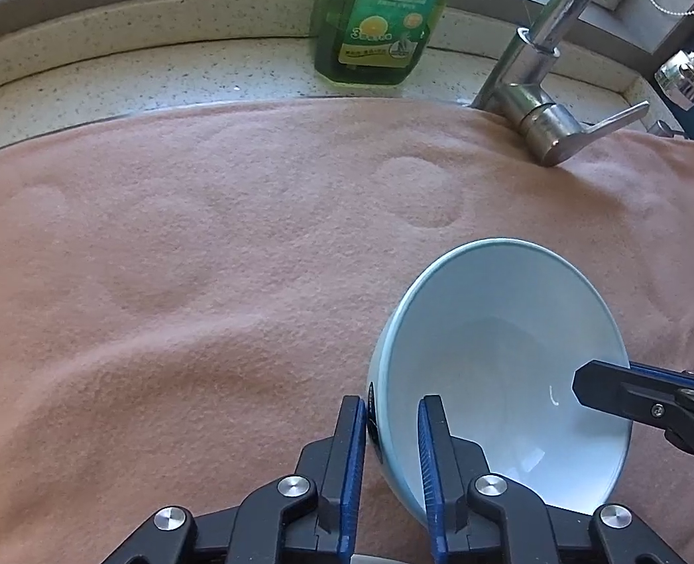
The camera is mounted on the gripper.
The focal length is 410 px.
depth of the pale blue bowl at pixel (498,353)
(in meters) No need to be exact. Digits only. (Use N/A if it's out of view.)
0.15
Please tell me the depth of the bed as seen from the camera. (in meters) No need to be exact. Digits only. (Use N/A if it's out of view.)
N/A
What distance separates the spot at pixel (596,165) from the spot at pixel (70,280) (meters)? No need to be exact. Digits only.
0.36
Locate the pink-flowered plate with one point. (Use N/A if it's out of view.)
N/A
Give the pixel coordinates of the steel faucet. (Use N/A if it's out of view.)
(551,128)
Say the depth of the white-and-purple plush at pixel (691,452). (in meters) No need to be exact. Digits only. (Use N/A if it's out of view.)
N/A
